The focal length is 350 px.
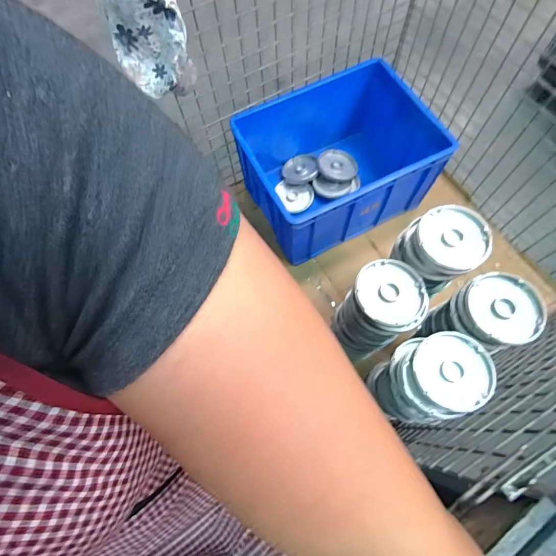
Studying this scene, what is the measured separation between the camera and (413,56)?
1146mm

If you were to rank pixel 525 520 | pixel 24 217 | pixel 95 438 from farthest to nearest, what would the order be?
1. pixel 525 520
2. pixel 95 438
3. pixel 24 217

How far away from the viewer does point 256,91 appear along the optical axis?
99.8 centimetres

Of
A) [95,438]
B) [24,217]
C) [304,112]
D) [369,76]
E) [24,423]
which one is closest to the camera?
[24,217]

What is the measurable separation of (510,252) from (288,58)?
36.36 inches

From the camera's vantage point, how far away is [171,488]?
1.193ft

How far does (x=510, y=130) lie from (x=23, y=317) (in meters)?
1.23

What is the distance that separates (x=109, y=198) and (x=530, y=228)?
1.29 metres

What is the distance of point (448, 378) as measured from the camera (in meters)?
0.65

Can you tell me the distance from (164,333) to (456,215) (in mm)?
752

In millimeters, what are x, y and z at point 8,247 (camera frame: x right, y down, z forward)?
(-72, -8, 94)

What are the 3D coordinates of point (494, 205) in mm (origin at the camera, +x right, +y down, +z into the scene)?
(716, -239, 1159)

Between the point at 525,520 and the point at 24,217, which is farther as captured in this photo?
the point at 525,520

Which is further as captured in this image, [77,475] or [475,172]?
[475,172]

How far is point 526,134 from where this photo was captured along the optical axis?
3.120 feet

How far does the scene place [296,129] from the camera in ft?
4.13

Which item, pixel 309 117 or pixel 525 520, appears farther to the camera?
pixel 309 117

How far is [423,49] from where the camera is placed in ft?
3.63

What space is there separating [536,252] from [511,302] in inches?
22.55

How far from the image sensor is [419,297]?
2.334 ft

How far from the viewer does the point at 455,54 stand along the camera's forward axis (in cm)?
102.8

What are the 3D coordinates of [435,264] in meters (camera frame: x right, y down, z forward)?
(0.313, -0.027, 0.699)

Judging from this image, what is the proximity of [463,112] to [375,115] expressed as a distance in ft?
0.87
